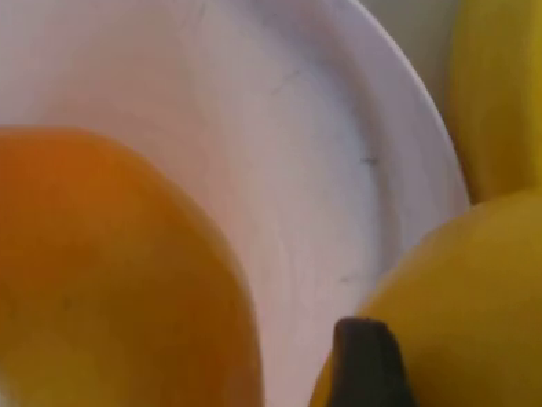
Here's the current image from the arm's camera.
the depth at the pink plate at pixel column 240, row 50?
Approx. 20.0 cm
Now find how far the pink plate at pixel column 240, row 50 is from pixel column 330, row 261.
Approx. 5.8 cm
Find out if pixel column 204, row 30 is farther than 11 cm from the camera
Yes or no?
Yes
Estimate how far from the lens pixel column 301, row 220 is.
Approx. 21.0 cm
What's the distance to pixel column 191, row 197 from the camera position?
Approx. 20.5 cm
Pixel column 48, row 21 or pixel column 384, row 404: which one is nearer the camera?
Pixel column 384, row 404
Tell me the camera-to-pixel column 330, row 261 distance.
Approx. 21.2 cm
